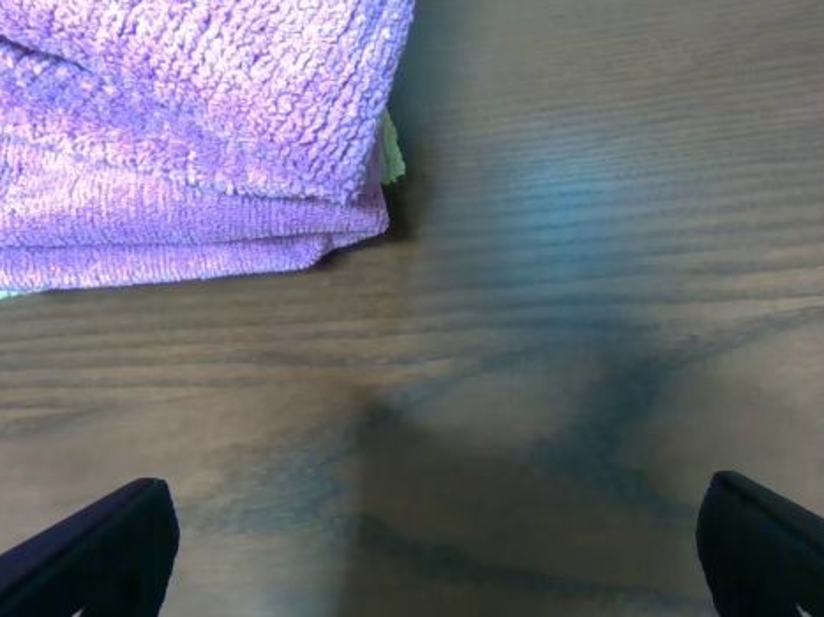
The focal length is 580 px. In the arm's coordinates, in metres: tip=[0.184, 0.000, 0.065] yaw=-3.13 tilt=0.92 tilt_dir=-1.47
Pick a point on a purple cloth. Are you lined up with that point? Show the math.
Purple cloth: at (117, 129)
Where the gripper would land if lowered vertically: (453, 537)
Error right in the image ≈ -0.077 m
Error up in the image ≈ 0.090 m
Image right, in the arm's axes = (cos(yaw), sin(yaw)) = (cos(-3.13), sin(-3.13)) = (-1.000, -0.012)
Image up, in the arm's axes = (-sin(yaw), cos(yaw)) = (0.012, -1.000)
Move = error right × image right + error up × image up = -0.077 × (-1.000, -0.012) + 0.090 × (0.012, -1.000) = (0.078, -0.089) m
Goal = tip + move = (0.184, 0.000) + (0.078, -0.089) = (0.262, -0.089) m
Distance to move = √(0.078² + (-0.089)²) = 0.118 m
Lined up (within 0.02 m)? 0.118 ≥ 0.02, so no
